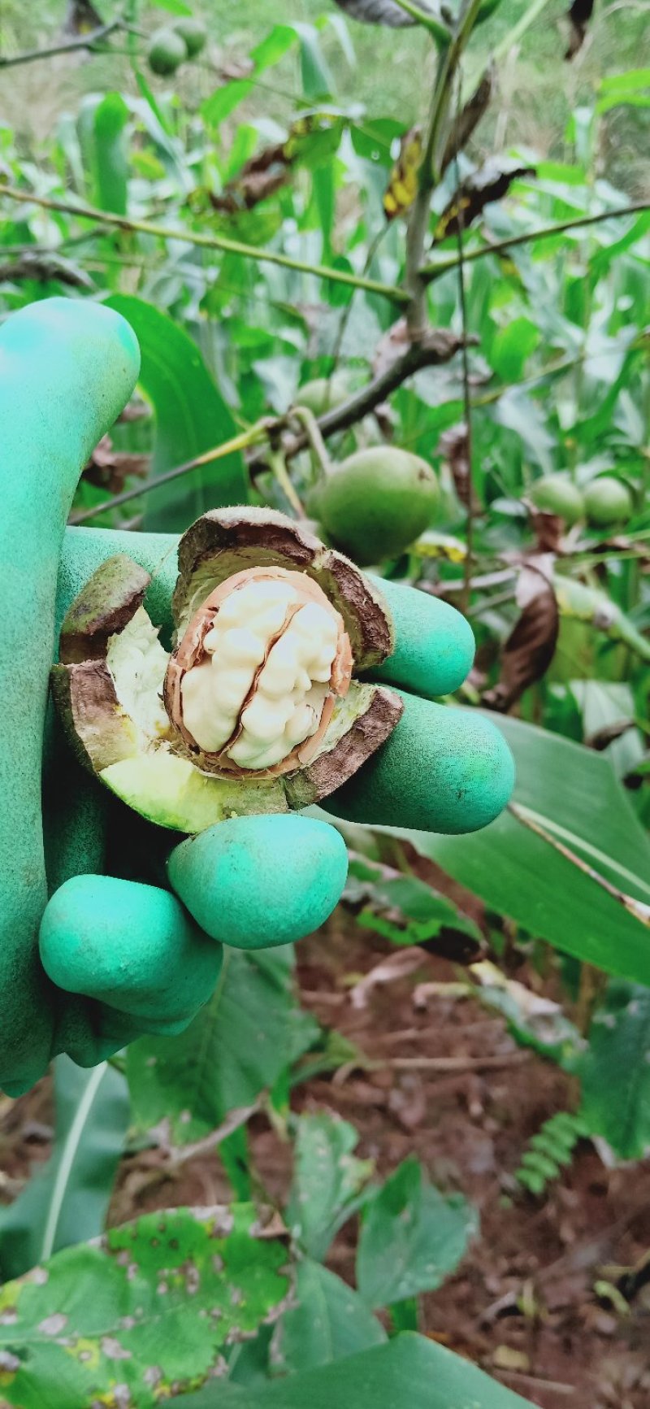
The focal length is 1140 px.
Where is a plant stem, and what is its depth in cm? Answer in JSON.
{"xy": [178, 471], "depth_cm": 33.5}
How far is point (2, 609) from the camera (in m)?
0.212
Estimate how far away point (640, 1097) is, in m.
0.393
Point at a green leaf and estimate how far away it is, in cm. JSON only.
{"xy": [182, 420], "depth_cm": 37.9}
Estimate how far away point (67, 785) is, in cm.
23.4
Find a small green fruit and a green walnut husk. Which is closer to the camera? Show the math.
Small green fruit: pixel (379, 502), depth ≈ 33.3 cm
Green walnut husk: pixel (142, 676), depth ≈ 23.7 cm
Compare the depths: 23.7 < 33.3
Closer to the camera: green walnut husk
